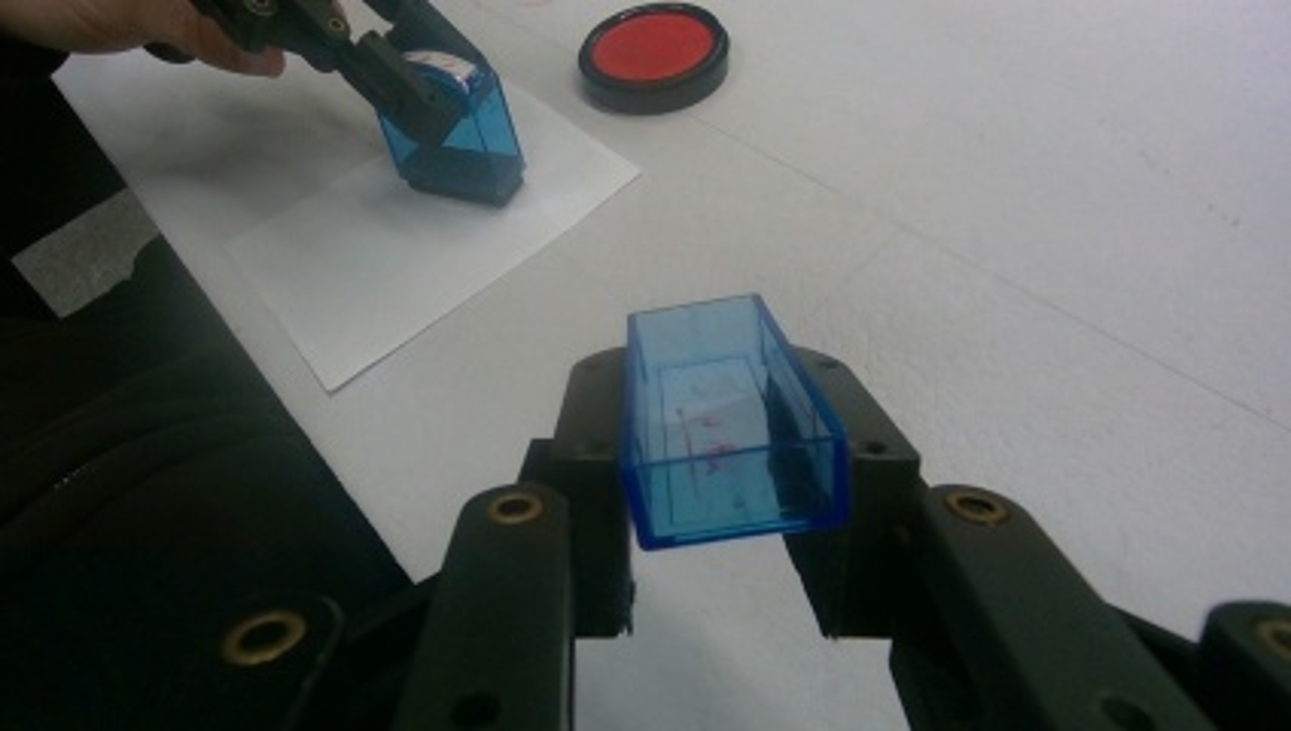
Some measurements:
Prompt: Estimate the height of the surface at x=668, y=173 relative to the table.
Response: about 0.0 cm

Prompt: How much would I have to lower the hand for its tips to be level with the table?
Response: about 8.3 cm

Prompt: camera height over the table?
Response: about 18.1 cm

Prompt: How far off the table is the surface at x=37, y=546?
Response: about 3.1 cm

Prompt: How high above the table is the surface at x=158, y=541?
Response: about 2.1 cm

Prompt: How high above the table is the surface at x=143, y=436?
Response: about 2.4 cm

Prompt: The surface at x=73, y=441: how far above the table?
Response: about 3.1 cm

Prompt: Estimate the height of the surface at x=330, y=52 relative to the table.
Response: about 7.0 cm

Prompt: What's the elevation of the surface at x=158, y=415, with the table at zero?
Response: about 1.8 cm

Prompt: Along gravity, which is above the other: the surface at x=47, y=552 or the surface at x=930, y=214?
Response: the surface at x=47, y=552

